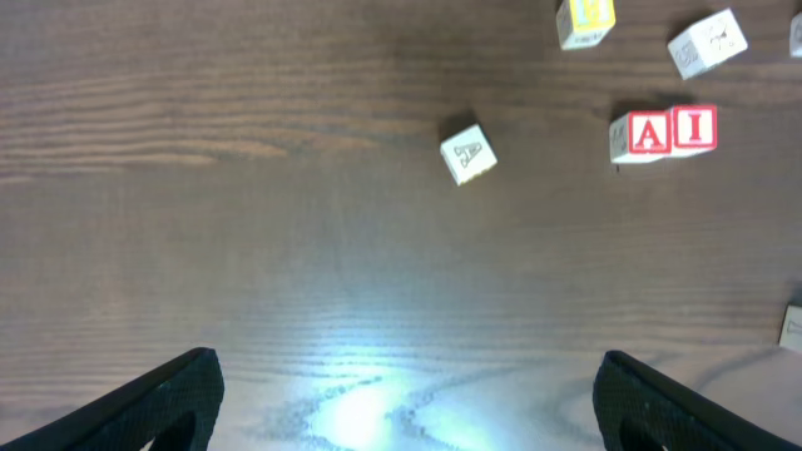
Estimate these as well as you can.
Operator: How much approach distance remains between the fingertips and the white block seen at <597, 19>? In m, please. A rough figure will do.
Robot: 0.25m
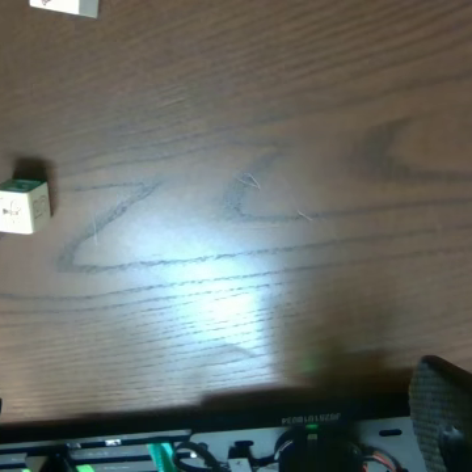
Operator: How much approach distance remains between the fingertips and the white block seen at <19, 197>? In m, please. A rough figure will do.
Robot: 0.20m
